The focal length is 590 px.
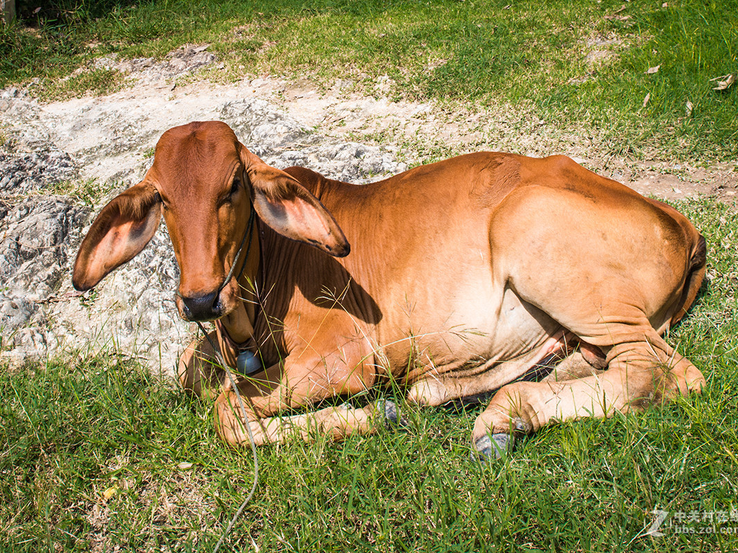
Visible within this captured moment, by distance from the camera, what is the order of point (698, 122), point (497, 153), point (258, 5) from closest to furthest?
point (497, 153), point (698, 122), point (258, 5)

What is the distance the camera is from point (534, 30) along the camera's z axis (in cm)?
666

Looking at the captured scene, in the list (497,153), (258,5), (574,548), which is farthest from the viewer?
(258,5)

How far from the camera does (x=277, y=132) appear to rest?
5.52 m

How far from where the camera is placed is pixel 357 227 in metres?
3.17

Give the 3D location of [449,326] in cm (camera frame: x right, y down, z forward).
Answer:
(40, 25, 290)

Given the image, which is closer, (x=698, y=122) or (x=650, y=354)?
(x=650, y=354)

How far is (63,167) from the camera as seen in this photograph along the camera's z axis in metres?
5.41

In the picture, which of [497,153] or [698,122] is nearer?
[497,153]

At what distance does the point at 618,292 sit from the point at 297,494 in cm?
167

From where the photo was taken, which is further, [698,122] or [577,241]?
[698,122]

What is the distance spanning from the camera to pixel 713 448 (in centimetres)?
220

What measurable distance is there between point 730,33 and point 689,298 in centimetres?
343

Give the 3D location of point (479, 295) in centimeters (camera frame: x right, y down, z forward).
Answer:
(54, 9, 286)

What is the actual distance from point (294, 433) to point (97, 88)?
6.24 m

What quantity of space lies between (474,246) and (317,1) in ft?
25.1

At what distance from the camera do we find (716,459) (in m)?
2.18

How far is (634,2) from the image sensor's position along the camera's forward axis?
21.9 feet

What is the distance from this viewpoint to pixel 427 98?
5857 mm

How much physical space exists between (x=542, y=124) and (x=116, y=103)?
4732mm

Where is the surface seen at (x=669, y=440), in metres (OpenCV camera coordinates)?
(1.17, 0.64, 2.29)

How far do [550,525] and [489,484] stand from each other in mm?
256

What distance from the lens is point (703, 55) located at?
5101mm
